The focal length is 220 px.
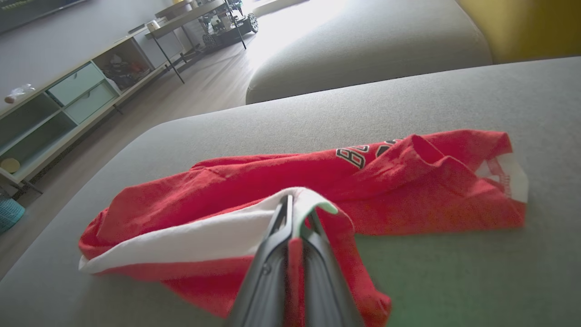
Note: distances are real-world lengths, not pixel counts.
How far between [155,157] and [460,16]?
701 millimetres

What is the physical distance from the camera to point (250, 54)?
6.694ft

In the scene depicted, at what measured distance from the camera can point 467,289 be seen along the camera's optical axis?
13.0cm

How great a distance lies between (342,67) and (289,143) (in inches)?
12.59

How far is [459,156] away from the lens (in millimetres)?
169

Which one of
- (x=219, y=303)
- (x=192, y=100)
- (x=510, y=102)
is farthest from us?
(x=192, y=100)

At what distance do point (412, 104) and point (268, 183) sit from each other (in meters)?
0.197

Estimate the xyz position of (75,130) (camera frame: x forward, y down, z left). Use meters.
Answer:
(1.603, -0.249, 1.597)

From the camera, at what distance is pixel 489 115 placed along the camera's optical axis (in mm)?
216

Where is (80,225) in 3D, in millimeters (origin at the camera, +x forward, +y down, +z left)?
(322, 91, 313)

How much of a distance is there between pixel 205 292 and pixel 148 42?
2.678m

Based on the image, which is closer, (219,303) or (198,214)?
(219,303)

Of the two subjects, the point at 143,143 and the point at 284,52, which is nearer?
the point at 143,143

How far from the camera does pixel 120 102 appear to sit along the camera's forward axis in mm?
2325

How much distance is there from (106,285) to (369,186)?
11.01 inches

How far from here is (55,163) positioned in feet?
5.849

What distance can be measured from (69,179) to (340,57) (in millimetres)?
1899

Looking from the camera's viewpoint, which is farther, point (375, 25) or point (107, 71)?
point (107, 71)

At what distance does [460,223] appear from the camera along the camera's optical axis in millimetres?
151

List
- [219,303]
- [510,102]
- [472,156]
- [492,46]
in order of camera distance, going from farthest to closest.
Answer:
[492,46], [510,102], [472,156], [219,303]

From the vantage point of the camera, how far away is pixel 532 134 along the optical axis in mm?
186

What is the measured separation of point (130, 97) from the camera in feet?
7.988

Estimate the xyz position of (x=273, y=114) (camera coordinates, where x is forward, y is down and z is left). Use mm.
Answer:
(359, -78, 29)
